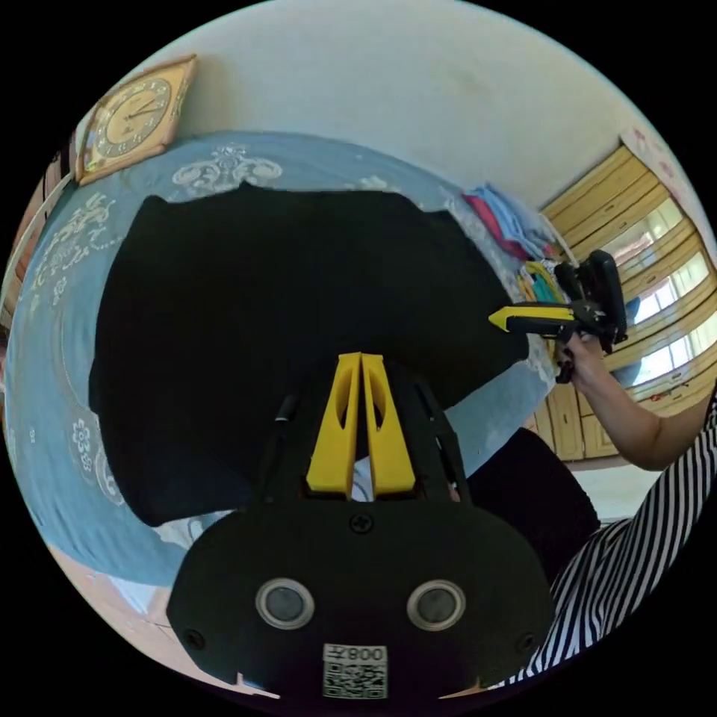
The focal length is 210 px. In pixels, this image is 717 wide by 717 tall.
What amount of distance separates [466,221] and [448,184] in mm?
383

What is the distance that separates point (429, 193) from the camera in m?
0.611

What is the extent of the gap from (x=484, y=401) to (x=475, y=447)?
8.8 centimetres

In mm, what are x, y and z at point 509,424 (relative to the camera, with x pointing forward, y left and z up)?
(368, -315, -130)

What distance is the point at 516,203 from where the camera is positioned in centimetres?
58.6

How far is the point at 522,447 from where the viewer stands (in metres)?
0.357

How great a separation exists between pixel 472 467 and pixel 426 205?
2.425 ft

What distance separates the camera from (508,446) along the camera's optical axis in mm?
355

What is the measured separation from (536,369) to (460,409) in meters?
0.417

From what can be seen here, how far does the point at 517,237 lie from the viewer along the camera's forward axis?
0.624m

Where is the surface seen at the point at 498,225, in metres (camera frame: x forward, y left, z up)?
(0.677, -0.600, 0.602)

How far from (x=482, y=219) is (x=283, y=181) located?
883 millimetres

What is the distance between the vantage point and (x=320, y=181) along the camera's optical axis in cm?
38.7

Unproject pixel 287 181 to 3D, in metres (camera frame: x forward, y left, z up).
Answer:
(0.348, 0.165, 0.408)

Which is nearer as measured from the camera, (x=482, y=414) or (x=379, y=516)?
(x=379, y=516)

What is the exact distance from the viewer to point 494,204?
2.169ft

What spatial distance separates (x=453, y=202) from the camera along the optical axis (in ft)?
2.268

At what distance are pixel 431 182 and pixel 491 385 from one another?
893mm

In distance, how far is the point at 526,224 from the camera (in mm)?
587
